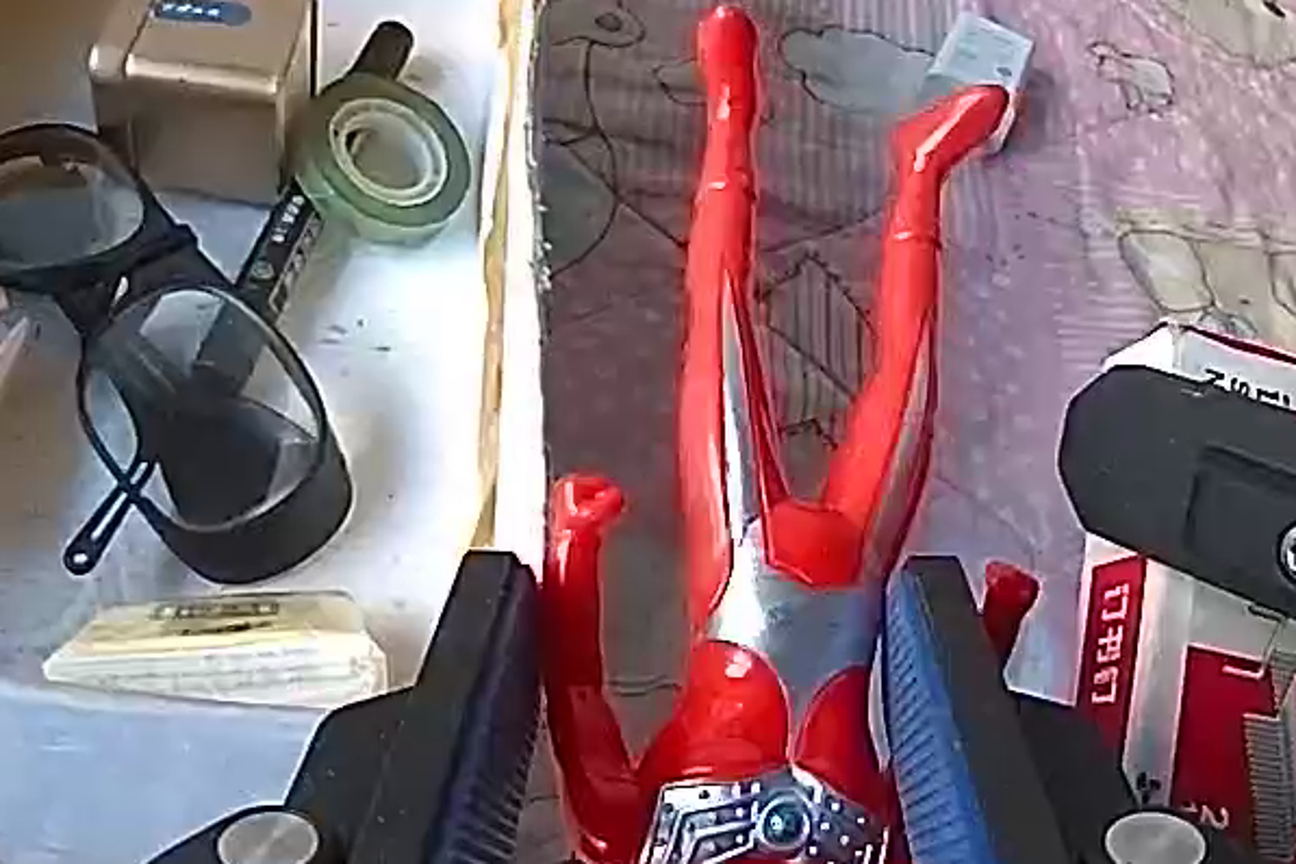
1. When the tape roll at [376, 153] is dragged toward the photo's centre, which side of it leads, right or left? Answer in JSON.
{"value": "right"}
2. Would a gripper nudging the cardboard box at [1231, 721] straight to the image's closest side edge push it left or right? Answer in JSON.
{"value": "right"}
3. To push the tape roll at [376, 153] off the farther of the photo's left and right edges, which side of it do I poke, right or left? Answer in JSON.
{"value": "left"}
